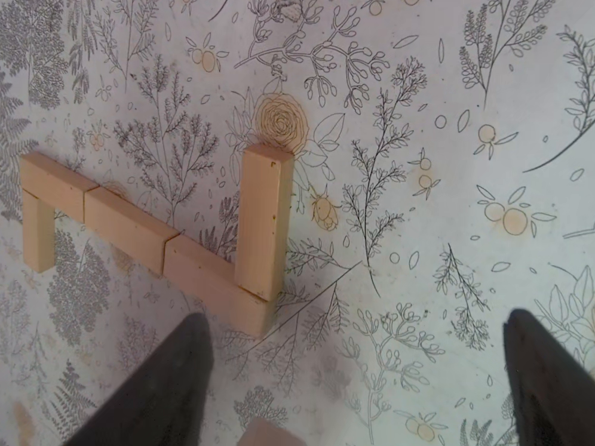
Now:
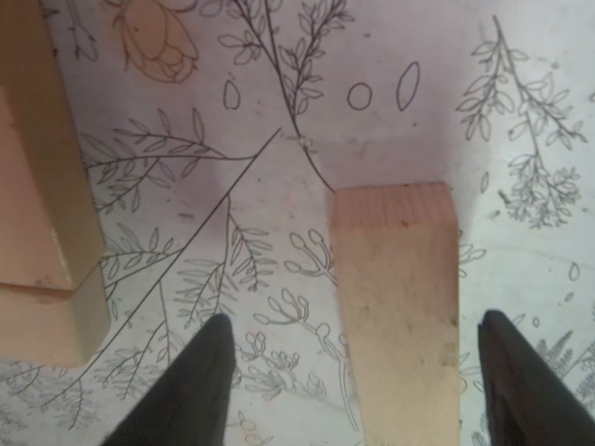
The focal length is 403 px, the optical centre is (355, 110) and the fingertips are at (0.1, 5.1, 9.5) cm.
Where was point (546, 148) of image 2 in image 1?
[472, 307]
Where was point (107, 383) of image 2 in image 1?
[259, 359]
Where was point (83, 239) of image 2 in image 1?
[277, 282]
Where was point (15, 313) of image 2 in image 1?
[245, 303]
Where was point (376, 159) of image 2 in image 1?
[397, 287]
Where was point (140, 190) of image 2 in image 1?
[303, 267]
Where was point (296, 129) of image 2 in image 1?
[367, 263]
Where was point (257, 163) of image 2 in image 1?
[350, 272]
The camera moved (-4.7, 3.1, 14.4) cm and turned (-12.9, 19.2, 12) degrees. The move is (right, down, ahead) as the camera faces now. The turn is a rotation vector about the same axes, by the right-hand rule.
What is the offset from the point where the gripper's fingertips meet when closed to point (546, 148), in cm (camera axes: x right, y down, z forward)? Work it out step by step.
Same point in image 1: (472, 307)
Lens distortion: small
With the camera's turn undone = (472, 307) rotated by (12.9, -19.2, -12) degrees = (356, 186)
Disparity in x = 356 - 546 = -190 px
Pixels from centre = 356 - 355 = 1 px
Depth = (focal length * move right - pixels from centre * move ahead) / disparity = (403 * (-4.7) - 1 * 14.4) / (-190) = (-1894.1 - 14.4) / (-190) = -1908.5 / (-190) = 10.0 cm
Right of the camera = (x - centre x) * depth / focal length = (546 - 355) * 10.0 / 403 = 4.7 cm
Down from the camera = (y - centre y) * depth / focal length = (148 - 110) * 10.0 / 403 = 0.9 cm
From the fingertips = (right, down, depth) - fingertips = (4.7, 0.9, 10.0) - (0.1, 5.1, 9.5) = (4.6, -4.2, 0.5) cm
Between the fingers? no
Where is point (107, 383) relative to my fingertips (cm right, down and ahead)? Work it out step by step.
Same point in image 1: (259, 359)
Lens distortion: small, but non-square pixels can throw off triangulation
Depth by eye ≈ 15.0 cm
Right of the camera ≈ -9.3 cm
Down from the camera ≈ 9.5 cm
From the fingertips = (right, down, depth) - fingertips = (-9.3, 9.5, 15.0) - (0.1, 5.1, 9.5) = (-9.4, 4.4, 5.5) cm
Between the fingers? no
